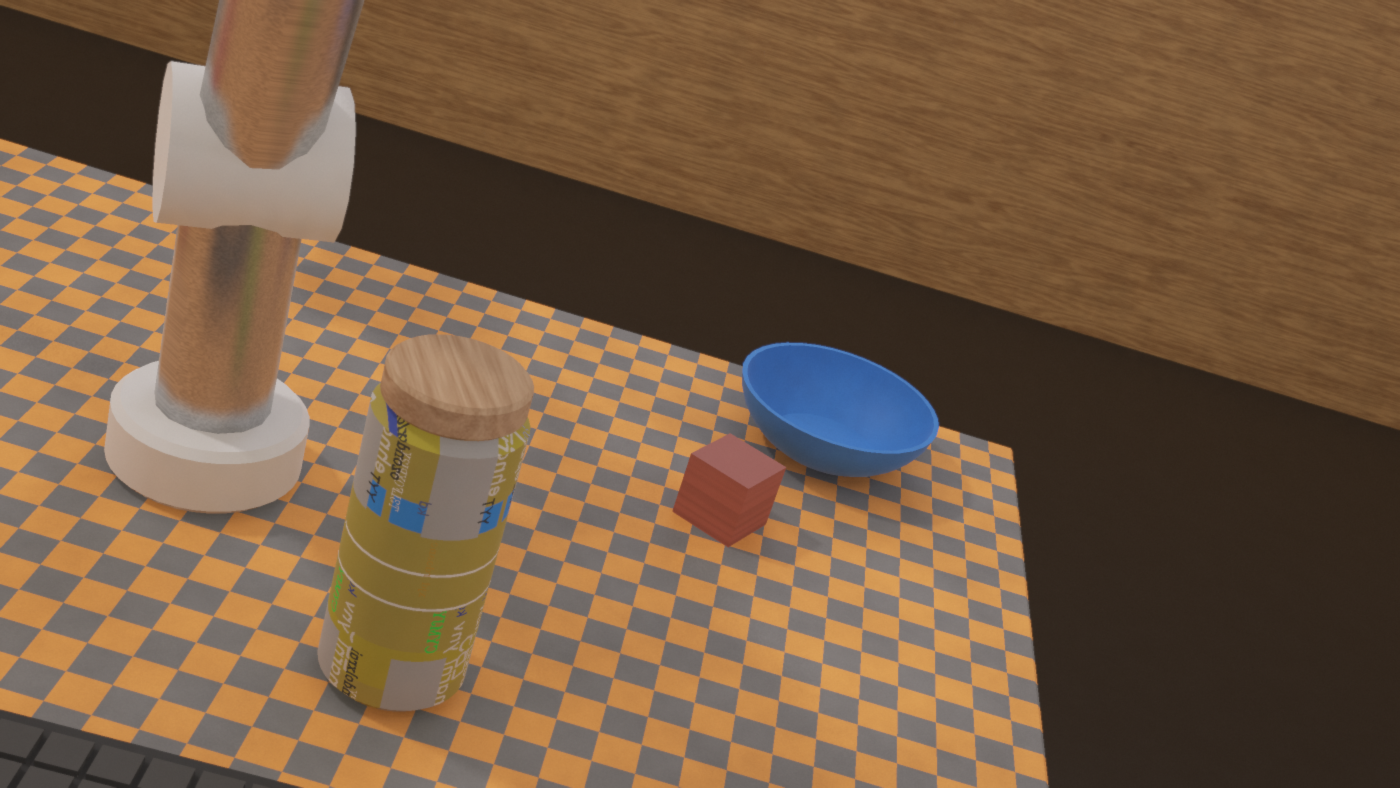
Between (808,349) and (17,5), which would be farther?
(17,5)

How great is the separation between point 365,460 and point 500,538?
0.215 ft

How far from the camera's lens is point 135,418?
76.5cm

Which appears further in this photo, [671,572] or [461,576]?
[671,572]

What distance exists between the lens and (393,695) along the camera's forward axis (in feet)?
2.242

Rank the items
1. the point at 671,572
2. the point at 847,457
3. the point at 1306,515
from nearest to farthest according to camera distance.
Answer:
the point at 671,572, the point at 847,457, the point at 1306,515

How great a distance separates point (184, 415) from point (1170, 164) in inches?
118.96

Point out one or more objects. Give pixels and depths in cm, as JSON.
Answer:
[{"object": "bowl", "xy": [836, 409], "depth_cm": 102.6}]

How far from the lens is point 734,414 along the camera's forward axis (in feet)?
3.287

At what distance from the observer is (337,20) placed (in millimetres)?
644

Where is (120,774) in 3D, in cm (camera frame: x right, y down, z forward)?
(-21.1, 13.9, 60.3)

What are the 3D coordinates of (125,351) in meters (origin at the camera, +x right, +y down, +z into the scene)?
(-0.304, -0.023, 0.877)

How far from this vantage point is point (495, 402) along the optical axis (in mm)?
632

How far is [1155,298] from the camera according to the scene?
11.889 ft

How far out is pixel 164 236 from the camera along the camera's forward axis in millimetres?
997

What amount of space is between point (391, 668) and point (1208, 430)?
2.980 meters

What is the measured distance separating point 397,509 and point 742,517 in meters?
0.268

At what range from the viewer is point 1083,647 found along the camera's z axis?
257.4 centimetres
